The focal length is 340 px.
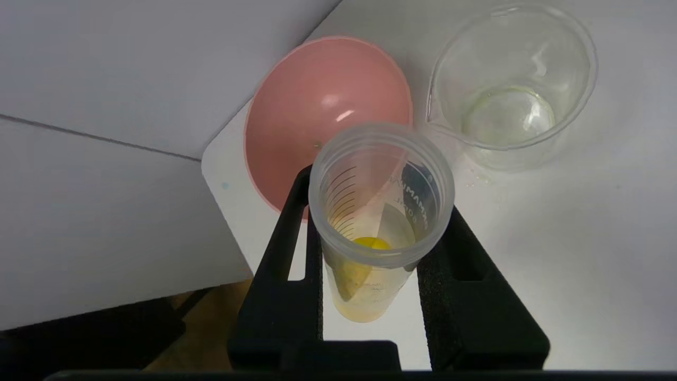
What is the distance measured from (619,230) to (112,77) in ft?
1.36

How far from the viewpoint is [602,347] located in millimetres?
240

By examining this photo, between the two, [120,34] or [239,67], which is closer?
[120,34]

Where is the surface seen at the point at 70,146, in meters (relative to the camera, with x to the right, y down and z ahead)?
(-0.247, -0.038, 0.315)

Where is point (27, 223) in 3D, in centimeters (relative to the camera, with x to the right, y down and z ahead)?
(-32.5, 3.7, 35.7)

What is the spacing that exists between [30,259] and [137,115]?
246 mm

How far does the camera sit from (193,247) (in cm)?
64.1

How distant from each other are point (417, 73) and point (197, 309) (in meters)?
1.44

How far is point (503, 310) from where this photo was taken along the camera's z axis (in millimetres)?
69

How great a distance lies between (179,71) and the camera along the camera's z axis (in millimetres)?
318

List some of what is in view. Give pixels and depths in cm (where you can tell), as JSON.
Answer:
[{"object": "tube", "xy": [381, 212]}, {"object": "beaker", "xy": [511, 85]}, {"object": "pink bowl", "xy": [317, 100], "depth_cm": 32.9}]

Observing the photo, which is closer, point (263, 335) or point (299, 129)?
point (263, 335)

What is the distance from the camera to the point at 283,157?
0.33m

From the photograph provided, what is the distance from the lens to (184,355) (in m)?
1.44

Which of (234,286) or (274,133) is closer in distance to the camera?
(274,133)

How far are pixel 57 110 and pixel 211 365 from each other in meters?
1.38

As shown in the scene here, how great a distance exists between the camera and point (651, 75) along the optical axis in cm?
24.4

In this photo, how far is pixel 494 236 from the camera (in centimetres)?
28.0
